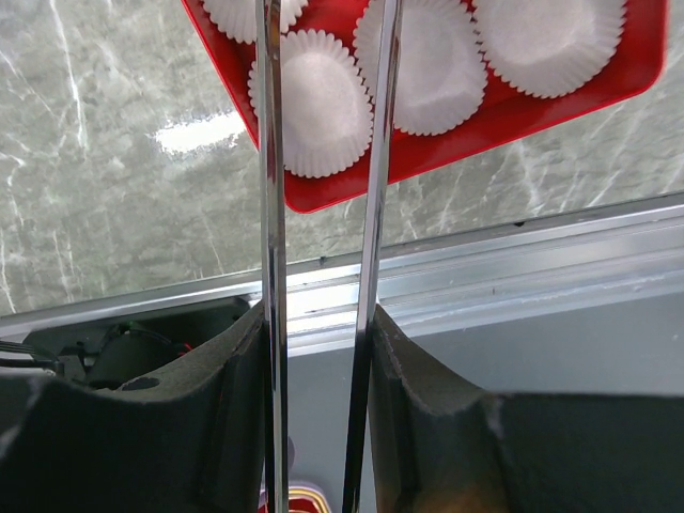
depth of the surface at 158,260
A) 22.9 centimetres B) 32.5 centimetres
B)

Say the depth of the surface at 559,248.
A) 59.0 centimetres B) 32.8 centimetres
B)

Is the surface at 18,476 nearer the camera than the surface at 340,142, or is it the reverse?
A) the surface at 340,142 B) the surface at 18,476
B)

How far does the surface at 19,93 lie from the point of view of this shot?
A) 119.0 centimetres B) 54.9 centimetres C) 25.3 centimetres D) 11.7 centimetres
C)

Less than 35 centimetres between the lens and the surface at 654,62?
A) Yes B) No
A)

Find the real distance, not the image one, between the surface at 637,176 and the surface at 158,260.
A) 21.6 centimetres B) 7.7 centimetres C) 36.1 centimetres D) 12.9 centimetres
C)

